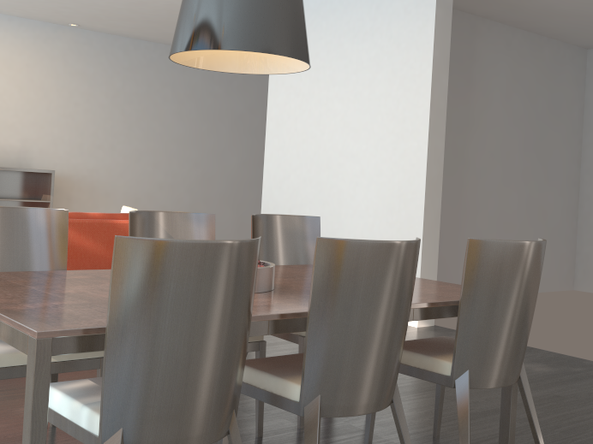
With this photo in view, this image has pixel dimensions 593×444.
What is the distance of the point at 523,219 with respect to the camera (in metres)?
9.22

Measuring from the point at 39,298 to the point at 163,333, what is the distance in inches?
26.7

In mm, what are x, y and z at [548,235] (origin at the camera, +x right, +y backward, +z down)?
(3147, -9598, 166)

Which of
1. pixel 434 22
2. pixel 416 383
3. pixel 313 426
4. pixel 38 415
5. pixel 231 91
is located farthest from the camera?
pixel 231 91

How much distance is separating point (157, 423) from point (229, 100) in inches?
405

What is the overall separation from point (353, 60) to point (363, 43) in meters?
0.19

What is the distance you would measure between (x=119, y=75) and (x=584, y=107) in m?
6.37

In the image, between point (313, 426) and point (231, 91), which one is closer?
point (313, 426)

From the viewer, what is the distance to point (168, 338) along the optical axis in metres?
1.99

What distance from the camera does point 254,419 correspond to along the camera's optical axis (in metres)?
3.67

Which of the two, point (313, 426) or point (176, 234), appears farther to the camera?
point (176, 234)

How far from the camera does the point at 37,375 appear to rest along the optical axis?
1947 millimetres

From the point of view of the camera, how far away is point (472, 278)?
2905 millimetres

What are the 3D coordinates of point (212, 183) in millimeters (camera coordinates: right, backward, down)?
(-1316, -11912, -608)

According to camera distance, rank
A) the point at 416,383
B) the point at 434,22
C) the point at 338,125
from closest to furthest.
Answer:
1. the point at 416,383
2. the point at 434,22
3. the point at 338,125

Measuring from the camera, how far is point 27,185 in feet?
32.3

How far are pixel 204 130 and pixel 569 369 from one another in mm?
7656

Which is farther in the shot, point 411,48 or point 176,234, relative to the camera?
point 411,48

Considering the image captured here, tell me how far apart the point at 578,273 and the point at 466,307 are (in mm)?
7703

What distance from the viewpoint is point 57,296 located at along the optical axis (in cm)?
251

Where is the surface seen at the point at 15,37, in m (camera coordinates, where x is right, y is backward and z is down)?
(-3.67, -9.74, -2.42)

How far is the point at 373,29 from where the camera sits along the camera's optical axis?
693cm

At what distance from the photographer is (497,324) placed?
9.65 ft
